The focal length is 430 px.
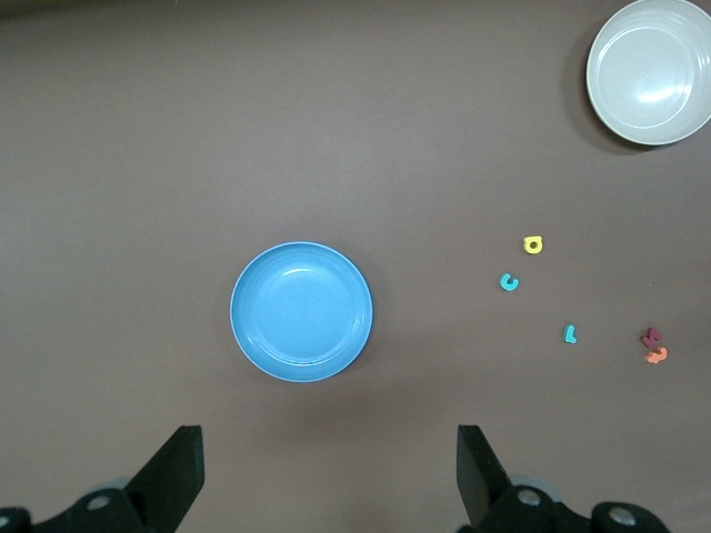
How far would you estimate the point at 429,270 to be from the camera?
2.042 ft

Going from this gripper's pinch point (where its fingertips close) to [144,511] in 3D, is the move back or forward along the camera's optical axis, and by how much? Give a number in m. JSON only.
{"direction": "back", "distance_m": 0.053}

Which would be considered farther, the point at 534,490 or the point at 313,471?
the point at 313,471

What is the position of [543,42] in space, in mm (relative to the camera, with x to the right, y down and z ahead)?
(259, -321, 598)

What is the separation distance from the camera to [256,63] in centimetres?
59.2

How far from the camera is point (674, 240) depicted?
626mm

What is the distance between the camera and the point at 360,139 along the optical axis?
60.4cm

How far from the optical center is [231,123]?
0.60 meters

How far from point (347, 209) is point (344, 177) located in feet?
0.15

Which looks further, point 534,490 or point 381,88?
point 381,88

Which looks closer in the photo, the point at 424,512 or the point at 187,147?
the point at 187,147

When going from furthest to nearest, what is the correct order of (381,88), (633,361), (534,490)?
(633,361), (381,88), (534,490)

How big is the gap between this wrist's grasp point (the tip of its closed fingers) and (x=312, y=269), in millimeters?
458

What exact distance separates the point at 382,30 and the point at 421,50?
0.198 feet

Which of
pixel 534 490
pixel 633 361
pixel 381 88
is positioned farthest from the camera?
pixel 633 361

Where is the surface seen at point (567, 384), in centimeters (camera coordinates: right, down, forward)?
(31.2, 17.0, 64.1)

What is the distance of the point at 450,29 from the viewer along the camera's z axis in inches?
23.38

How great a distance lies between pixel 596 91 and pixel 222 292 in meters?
0.60

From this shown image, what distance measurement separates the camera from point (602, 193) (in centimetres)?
61.8

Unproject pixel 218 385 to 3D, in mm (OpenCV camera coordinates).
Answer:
(-206, 168, 629)

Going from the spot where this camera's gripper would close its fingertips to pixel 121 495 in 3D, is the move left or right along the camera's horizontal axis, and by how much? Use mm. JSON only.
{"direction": "left", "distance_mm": 49}

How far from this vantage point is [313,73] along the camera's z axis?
1.952 feet

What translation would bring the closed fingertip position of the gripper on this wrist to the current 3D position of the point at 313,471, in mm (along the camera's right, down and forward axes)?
(-57, 238, 478)

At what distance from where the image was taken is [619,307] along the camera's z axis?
0.63m

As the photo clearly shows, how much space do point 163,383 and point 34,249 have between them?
0.865 feet

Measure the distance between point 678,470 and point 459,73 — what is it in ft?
2.23

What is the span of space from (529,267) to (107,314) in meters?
0.61
